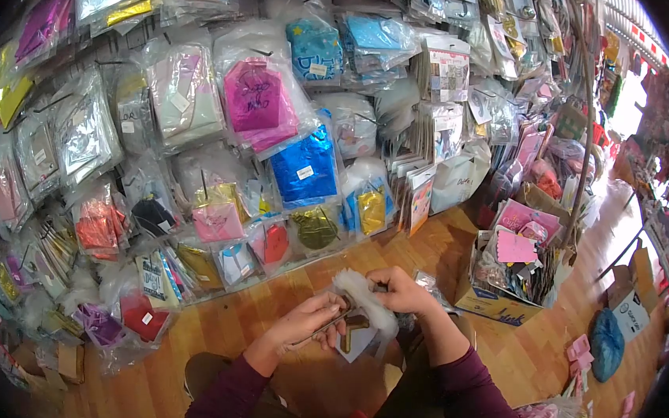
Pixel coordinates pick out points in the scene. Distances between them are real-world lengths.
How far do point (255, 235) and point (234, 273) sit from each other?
12.9 centimetres

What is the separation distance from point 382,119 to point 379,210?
313mm

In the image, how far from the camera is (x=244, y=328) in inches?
30.67

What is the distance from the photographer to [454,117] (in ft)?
2.097

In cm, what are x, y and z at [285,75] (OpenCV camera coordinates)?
(-8.7, -24.3, 38.6)

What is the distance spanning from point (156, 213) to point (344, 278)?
393 mm

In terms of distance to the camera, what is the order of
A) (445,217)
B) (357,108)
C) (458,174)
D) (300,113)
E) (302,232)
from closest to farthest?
(300,113), (357,108), (302,232), (458,174), (445,217)

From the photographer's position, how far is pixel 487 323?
766 millimetres

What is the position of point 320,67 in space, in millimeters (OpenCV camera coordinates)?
(-26, -286, 429)

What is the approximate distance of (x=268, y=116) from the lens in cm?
40.4

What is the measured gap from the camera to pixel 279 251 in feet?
2.510

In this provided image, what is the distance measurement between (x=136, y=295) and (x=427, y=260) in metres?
1.130

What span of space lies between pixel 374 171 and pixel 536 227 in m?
0.684

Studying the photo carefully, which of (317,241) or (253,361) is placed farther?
(317,241)

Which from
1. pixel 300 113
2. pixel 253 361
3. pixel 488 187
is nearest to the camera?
pixel 253 361

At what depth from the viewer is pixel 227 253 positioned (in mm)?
609

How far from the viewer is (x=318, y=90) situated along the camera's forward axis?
55.5 cm

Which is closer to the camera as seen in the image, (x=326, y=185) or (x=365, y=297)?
(x=365, y=297)

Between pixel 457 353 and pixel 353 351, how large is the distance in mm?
196

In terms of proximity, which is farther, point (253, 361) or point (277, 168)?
point (277, 168)

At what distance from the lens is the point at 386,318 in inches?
13.53

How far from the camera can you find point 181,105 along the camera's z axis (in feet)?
1.065

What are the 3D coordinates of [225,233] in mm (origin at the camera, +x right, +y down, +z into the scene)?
(-245, 55, 506)
